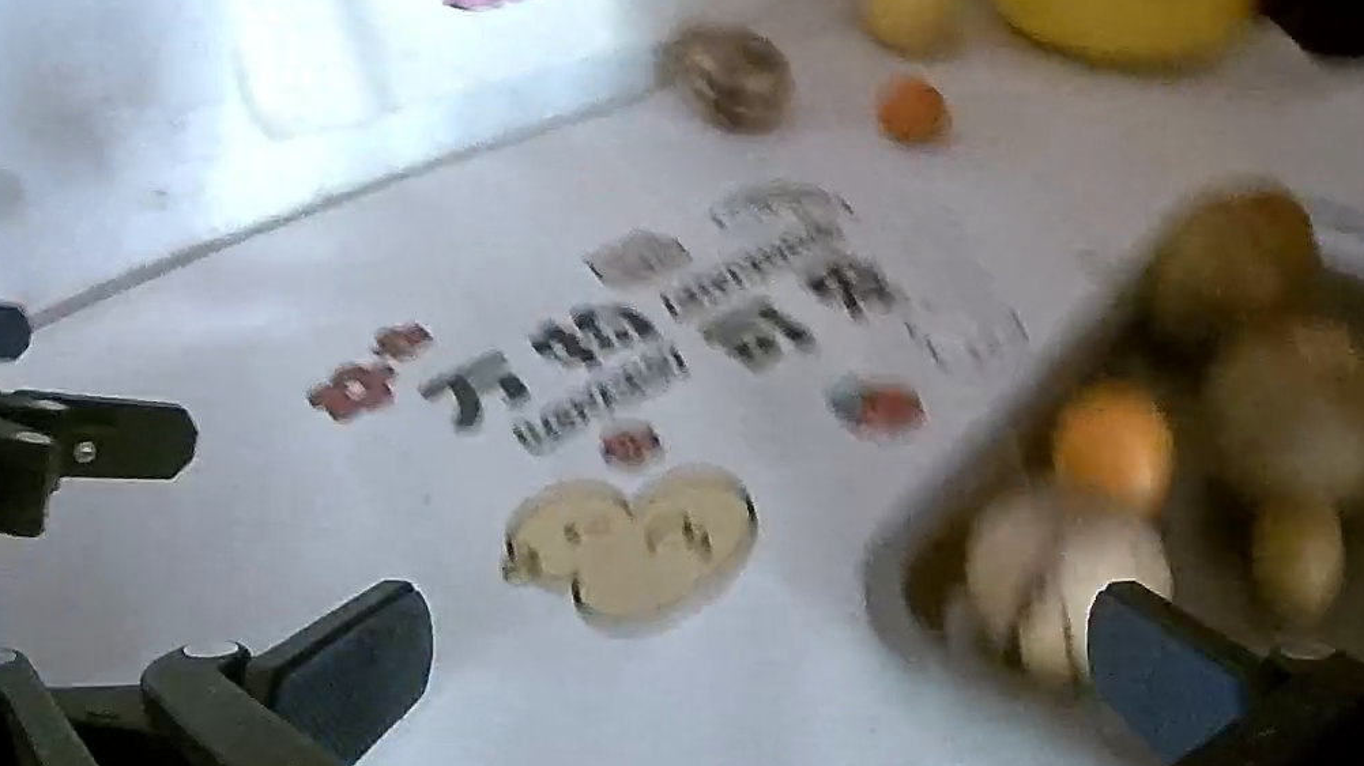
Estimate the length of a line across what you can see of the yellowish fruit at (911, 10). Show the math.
True span ≈ 5.6 cm
Edge pixels: (863, 10), (959, 10)
Span in pixels = 959 - 863 = 96 px
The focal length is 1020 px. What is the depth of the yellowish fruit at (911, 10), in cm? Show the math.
Depth = focal length · true span / span in pixels = 1020 · 5.6 / 96 = 59.5 cm
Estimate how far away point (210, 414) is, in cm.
33.0
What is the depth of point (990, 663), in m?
0.23
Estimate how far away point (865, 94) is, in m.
0.54
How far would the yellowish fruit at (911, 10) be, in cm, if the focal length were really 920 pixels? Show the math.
Depth = focal length · true span / span in pixels = 920 · 5.6 / 96 = 53.7 cm
